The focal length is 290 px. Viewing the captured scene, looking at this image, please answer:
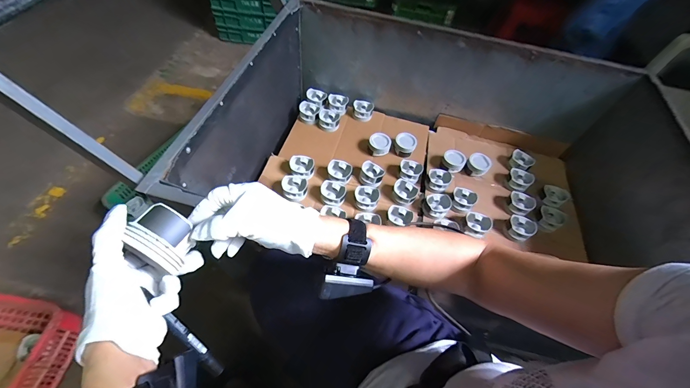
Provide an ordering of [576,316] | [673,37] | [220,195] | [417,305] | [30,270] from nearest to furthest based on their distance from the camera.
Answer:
[576,316] → [220,195] → [417,305] → [30,270] → [673,37]

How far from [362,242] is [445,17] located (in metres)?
1.85

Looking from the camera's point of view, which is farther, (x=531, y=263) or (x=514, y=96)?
(x=514, y=96)

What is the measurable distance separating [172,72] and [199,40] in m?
0.28

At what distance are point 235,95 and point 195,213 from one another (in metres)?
0.43

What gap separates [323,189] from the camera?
90.9cm

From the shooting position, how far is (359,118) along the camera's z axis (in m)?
1.10

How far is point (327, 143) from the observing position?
40.93 inches

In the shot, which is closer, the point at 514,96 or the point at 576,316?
the point at 576,316

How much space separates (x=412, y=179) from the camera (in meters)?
0.96

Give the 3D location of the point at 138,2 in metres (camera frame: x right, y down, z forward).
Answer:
(-1.402, -1.298, 1.994)

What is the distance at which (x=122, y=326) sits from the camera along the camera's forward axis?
0.885ft

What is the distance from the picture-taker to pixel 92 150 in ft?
1.56

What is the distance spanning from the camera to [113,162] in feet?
1.64

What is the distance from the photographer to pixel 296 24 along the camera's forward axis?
92.0cm

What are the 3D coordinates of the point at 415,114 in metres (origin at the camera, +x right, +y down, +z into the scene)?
(0.279, -0.315, 1.171)

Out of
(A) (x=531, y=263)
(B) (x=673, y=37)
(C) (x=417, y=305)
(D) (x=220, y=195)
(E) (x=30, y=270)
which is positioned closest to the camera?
(A) (x=531, y=263)

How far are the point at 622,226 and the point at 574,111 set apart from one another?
39.2cm

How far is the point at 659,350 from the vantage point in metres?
0.18

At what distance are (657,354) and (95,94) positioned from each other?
2.59 metres

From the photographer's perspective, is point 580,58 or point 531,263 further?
point 580,58

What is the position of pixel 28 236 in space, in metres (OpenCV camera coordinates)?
(-1.137, 0.153, 1.057)

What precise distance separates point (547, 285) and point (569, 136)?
1042 millimetres
